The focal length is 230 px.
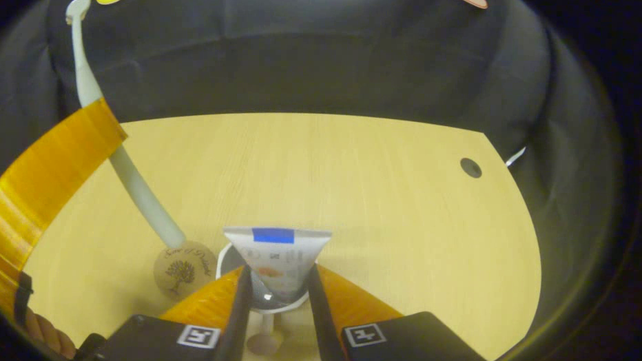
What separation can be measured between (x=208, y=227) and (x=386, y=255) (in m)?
0.236

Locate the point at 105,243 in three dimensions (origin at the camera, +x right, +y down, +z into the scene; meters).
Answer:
(-0.329, 0.115, 0.205)

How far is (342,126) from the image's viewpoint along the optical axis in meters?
0.431

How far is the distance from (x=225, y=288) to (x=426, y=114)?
581mm

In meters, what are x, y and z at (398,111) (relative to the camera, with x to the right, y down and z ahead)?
(0.199, -0.192, 0.505)

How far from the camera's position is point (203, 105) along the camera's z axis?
0.492 metres

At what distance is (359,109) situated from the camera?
0.508 meters

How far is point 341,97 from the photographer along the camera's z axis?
1.592 feet

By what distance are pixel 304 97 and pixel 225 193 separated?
1.055 feet

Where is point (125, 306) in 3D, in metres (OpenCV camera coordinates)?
(-0.245, 0.194, 0.155)

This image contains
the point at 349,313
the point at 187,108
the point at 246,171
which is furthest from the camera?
the point at 187,108

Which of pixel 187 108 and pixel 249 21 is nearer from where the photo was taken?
pixel 249 21

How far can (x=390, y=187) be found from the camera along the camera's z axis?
1.081ft

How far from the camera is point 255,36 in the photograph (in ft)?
1.198

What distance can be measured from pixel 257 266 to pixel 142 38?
658mm

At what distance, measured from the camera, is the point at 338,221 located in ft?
0.936

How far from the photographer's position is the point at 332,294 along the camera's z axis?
109 mm

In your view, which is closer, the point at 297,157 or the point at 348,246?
the point at 348,246

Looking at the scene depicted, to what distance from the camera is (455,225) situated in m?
0.285

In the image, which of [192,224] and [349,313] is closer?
[349,313]

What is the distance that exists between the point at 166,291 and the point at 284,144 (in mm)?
325

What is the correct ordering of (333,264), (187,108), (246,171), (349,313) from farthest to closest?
1. (187,108)
2. (246,171)
3. (333,264)
4. (349,313)

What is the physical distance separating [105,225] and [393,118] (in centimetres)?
66.4
